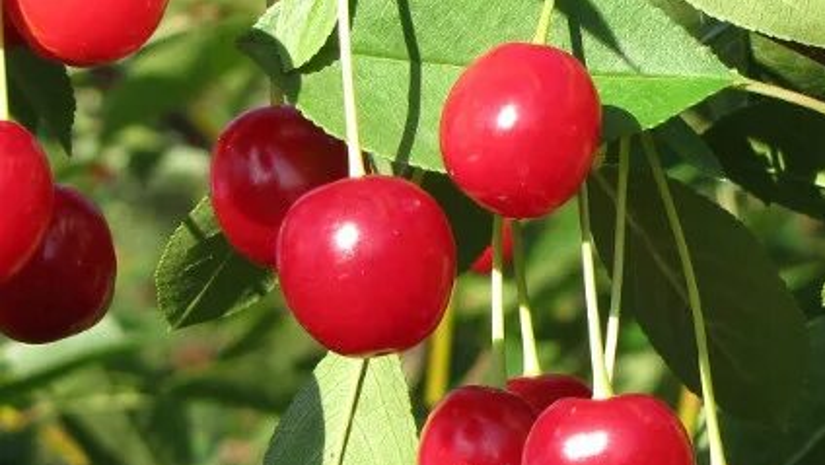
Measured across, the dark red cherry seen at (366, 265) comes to 0.019 m.
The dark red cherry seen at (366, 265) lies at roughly 0.325 m from the camera.
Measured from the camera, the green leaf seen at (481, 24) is 0.356 m away.
